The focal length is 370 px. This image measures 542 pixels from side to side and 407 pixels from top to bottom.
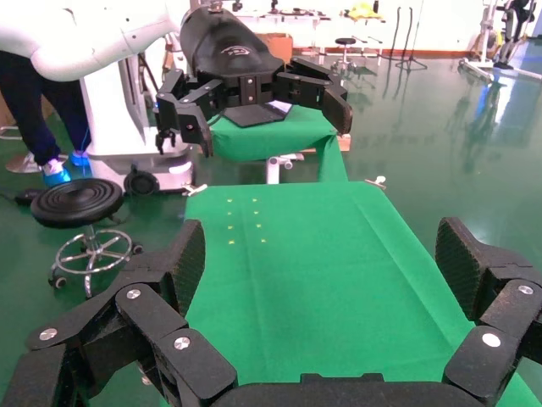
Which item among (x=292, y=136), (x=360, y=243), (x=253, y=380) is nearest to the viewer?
(x=253, y=380)

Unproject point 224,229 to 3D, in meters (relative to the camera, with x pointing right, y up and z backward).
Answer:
(-0.110, -0.062, -0.900)

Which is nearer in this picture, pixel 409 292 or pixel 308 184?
pixel 409 292

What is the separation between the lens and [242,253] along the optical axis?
32.36 inches

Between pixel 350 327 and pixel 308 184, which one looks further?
pixel 308 184

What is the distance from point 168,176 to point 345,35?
3142 millimetres

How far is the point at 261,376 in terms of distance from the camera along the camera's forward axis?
57.0 cm

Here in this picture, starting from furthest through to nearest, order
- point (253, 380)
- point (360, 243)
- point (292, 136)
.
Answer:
point (292, 136)
point (360, 243)
point (253, 380)

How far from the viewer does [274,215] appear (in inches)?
36.67

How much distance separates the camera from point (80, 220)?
115.9 cm

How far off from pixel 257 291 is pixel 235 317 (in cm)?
7.3

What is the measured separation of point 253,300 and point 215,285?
90 mm

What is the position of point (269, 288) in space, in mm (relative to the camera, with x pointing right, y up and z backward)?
(-2, -167, -724)

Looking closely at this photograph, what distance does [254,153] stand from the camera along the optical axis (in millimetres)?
1514

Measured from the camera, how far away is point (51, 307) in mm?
1429

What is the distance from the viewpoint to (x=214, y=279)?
0.76m

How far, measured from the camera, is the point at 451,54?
4.47 meters

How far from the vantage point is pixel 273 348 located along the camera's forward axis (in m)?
0.61

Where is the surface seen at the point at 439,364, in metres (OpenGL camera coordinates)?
(0.267, -0.255, -0.562)

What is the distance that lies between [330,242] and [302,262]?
91 millimetres

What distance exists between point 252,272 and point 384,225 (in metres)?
0.34

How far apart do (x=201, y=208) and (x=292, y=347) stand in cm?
48.9

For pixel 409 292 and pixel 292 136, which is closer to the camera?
pixel 409 292
